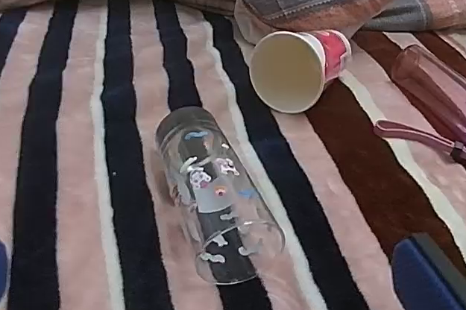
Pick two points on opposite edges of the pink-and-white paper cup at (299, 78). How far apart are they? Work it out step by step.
Physical size ≈ 8.0 cm
Endpoints: (299, 33), (300, 113)
Apparent size = √((300 - 299)² + (113 - 33)²) = 80 px
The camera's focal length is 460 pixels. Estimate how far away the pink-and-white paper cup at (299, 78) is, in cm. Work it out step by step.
Distance from the camera = focal length · physical size / apparent size = 460 · 8.0 / 80 = 46.0 cm
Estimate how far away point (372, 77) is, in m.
0.554
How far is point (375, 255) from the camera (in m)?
0.323
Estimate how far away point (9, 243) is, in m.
0.284
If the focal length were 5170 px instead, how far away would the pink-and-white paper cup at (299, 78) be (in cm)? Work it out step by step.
Distance from the camera = focal length · physical size / apparent size = 5170 · 8.0 / 80 = 517.0 cm
